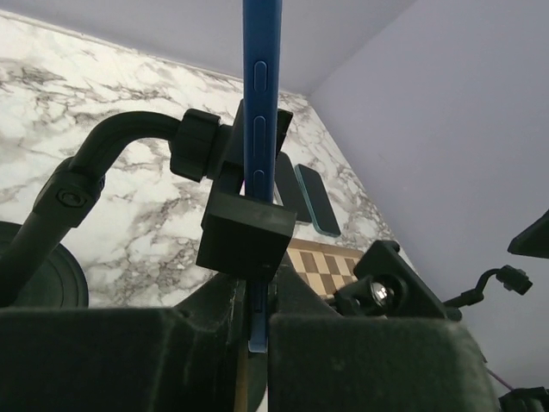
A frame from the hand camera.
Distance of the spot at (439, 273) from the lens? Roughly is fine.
Close to 85 centimetres.
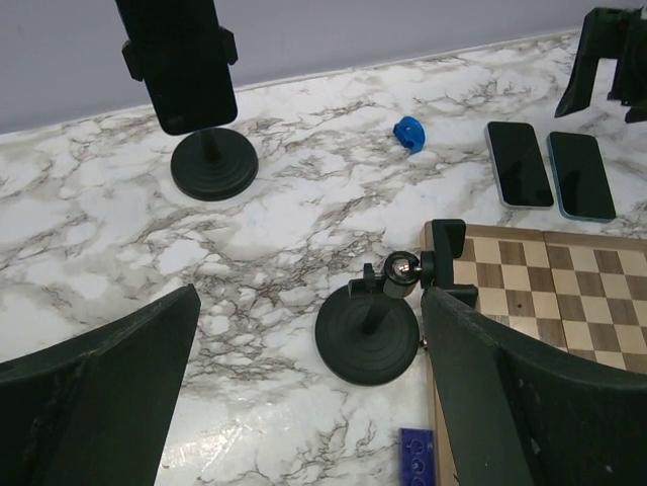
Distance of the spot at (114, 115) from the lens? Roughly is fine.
Close to 56 centimetres.
